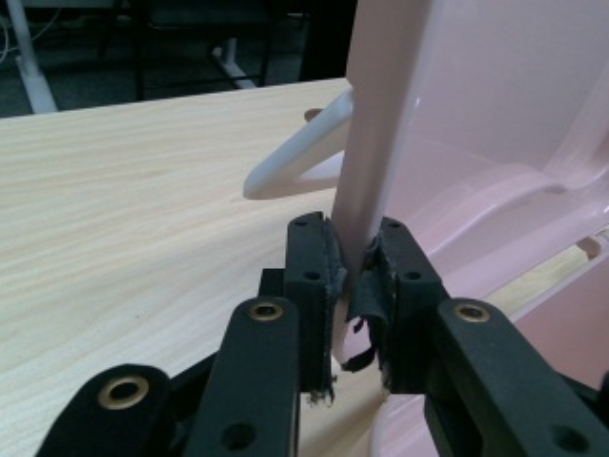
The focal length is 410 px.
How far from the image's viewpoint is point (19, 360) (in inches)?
9.18

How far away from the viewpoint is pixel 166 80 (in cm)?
168.0

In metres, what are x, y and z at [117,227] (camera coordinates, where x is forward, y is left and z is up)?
(0.314, 0.142, 0.001)

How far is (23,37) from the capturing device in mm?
1349

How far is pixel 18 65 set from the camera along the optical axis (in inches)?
57.84

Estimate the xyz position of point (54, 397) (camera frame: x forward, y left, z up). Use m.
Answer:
(0.224, 0.136, -0.091)

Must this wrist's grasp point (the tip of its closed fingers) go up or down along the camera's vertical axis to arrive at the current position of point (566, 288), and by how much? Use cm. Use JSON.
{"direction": "down", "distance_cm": 2.1}

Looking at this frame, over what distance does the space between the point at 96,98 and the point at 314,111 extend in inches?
50.72

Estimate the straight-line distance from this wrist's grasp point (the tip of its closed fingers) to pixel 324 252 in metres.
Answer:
0.023

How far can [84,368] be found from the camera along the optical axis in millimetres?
238

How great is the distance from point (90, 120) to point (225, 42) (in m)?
1.602

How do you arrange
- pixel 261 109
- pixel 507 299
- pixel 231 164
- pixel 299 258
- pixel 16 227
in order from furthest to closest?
1. pixel 261 109
2. pixel 231 164
3. pixel 507 299
4. pixel 16 227
5. pixel 299 258

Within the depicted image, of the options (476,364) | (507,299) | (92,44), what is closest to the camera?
(476,364)

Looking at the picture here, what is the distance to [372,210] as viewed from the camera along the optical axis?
93 millimetres

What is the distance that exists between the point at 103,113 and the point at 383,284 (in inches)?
16.00

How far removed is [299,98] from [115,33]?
166.6 cm

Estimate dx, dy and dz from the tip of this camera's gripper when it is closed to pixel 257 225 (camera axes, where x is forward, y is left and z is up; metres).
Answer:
(0.234, 0.050, 0.010)

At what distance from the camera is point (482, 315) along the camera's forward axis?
0.239 ft

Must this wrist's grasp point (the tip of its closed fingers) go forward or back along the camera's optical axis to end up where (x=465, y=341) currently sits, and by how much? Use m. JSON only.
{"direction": "back", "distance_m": 0.048}

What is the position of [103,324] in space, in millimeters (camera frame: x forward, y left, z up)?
(258, 125, -60)

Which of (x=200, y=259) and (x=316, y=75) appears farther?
(x=316, y=75)

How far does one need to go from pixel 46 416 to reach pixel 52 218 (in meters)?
0.149

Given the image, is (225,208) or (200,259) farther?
(225,208)

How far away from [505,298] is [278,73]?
1.807 meters

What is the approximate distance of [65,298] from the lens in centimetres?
26.5

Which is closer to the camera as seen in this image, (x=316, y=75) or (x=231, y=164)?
(x=231, y=164)

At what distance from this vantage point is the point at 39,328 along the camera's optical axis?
24.8cm
